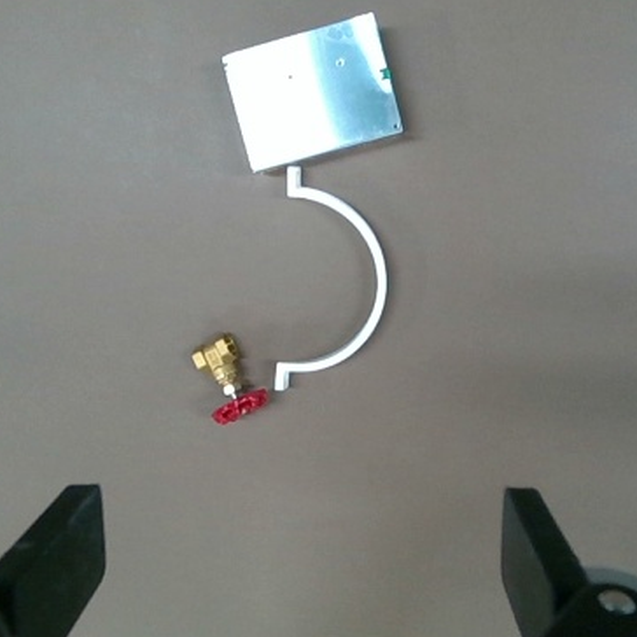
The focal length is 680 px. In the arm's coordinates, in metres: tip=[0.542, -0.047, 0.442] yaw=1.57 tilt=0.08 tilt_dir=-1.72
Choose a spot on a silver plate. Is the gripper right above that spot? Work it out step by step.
Silver plate: pixel (314, 90)
Spot straight below the gripper: (373, 299)
Offset right in the image ≈ -0.044 m
Offset up in the image ≈ 0.178 m
Image right, in the arm's axes = (cos(yaw), sin(yaw)) = (cos(1.57), sin(1.57)) = (0.001, 1.000)
Image up, in the arm's axes = (-sin(yaw), cos(yaw)) = (-1.000, 0.001)
Move = offset right · image right + offset up · image up = -0.044 · (0.001, 1.000) + 0.178 · (-1.000, 0.001) = (-0.178, -0.044) m
New position = tip + move = (0.542, -0.047) + (-0.178, -0.044) = (0.364, -0.091) m
Length of the move = √((-0.178)² + (-0.044)²) = 0.183 m
Lined up (within 0.02 m)? 0.183 ≥ 0.02, so no
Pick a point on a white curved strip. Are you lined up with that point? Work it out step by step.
White curved strip: pixel (298, 191)
Spot straight below the gripper: (373, 299)
Offset right in the image ≈ -0.062 m
Offset up in the image ≈ 0.097 m
Image right, in the arm's axes = (cos(yaw), sin(yaw)) = (cos(1.57), sin(1.57)) = (0.001, 1.000)
Image up, in the arm's axes = (-sin(yaw), cos(yaw)) = (-1.000, 0.001)
Move = offset right · image right + offset up · image up = -0.062 · (0.001, 1.000) + 0.097 · (-1.000, 0.001) = (-0.097, -0.062) m
New position = tip + move = (0.542, -0.047) + (-0.097, -0.062) = (0.445, -0.109) m
Length of the move = √((-0.097)² + (-0.062)²) = 0.115 m
Lined up (within 0.02 m)? 0.115 ≥ 0.02, so no
